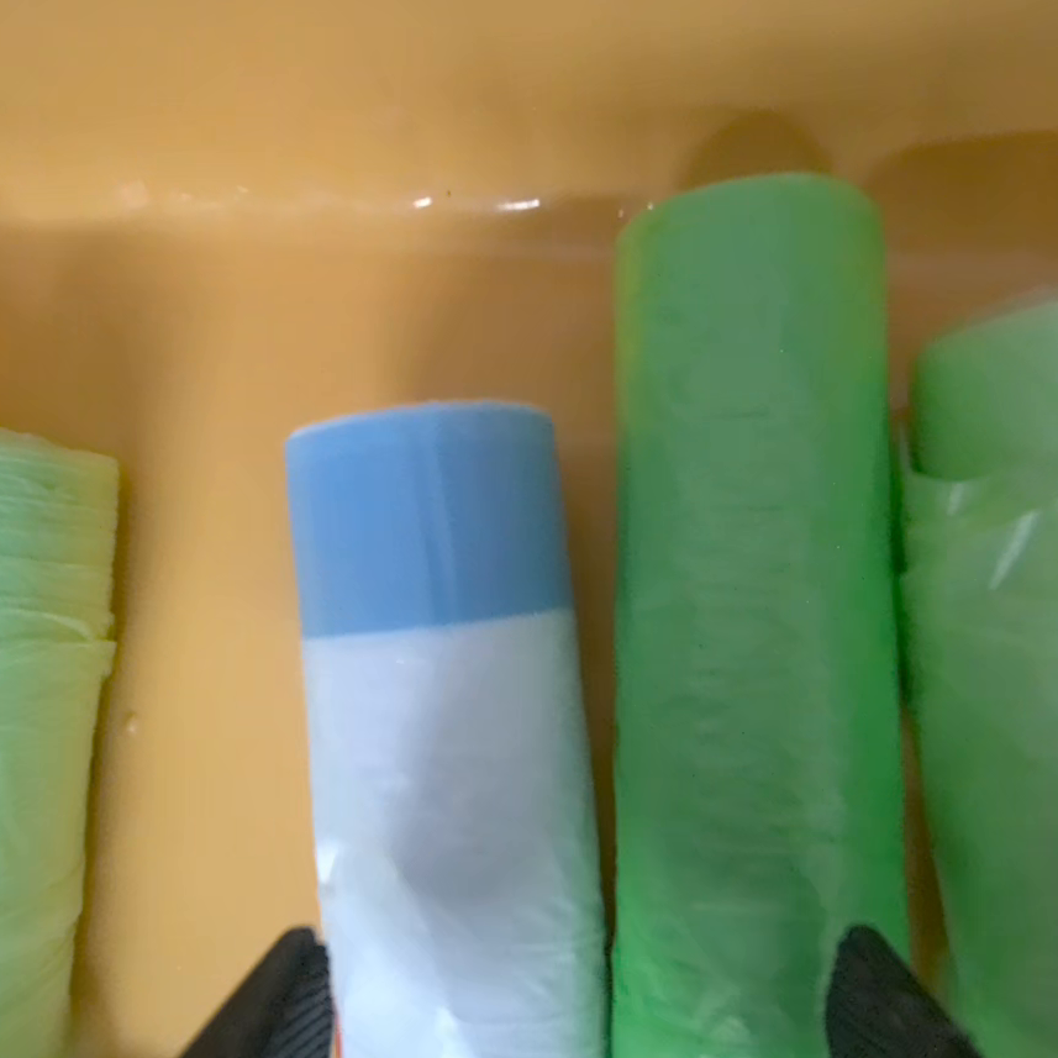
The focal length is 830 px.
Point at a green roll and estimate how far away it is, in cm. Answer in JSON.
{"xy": [759, 749], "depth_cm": 10.9}
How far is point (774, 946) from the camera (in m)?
0.11
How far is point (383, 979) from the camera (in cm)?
11.6
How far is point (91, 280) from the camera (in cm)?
18.1
